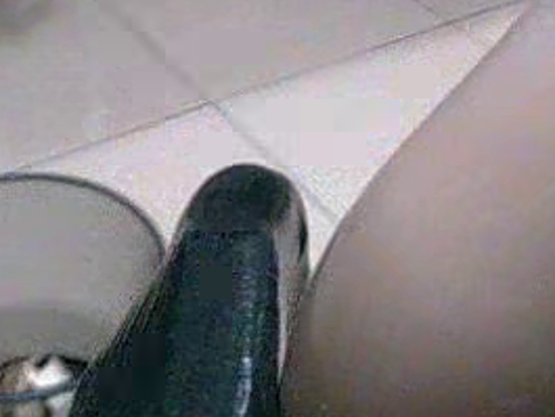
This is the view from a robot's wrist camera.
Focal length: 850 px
Prompt: Depth to the surface at x=254, y=323, please.
Response: 6.4 centimeters

Prompt: what is distance of the surface at x=5, y=336 to the camera
Response: 83.3 centimeters

Prompt: Between the surface at x=26, y=327 and the surface at x=193, y=133, which is at greater depth?
Response: The surface at x=193, y=133

